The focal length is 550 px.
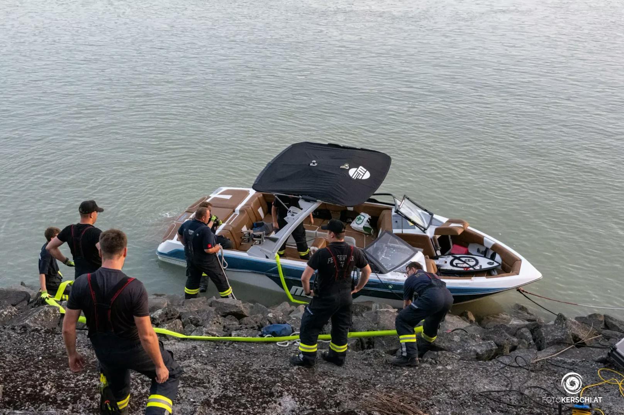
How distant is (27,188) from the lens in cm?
1406

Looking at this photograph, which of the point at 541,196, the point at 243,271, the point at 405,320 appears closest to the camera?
the point at 405,320

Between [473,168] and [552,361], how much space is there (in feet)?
30.9

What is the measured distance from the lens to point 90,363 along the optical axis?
6016 mm

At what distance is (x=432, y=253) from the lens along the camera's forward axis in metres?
9.95

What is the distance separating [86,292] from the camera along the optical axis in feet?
13.7

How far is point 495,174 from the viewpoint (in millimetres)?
15344

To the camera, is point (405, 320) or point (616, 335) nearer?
point (405, 320)

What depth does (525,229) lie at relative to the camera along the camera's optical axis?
1277 cm

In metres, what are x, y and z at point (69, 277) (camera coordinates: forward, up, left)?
(10.69, -1.37, 4.71)

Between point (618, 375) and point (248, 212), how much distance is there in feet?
22.5

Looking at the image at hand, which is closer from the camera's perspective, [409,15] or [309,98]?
[309,98]

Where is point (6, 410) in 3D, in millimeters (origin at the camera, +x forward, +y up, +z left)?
(5098, -1887, 2831)

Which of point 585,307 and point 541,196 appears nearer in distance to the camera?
point 585,307

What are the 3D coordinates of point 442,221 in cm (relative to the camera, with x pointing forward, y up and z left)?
(1065, -27, -253)

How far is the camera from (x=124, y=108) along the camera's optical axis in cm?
1952

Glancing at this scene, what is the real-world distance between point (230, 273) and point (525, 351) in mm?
5307

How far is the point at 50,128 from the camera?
57.8ft

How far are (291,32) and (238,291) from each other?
22.3 meters

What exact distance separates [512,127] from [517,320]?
10498 millimetres

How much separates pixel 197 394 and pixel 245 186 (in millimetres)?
9393

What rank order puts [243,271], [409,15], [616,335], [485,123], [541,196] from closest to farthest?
[616,335], [243,271], [541,196], [485,123], [409,15]

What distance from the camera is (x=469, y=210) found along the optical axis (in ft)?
44.4
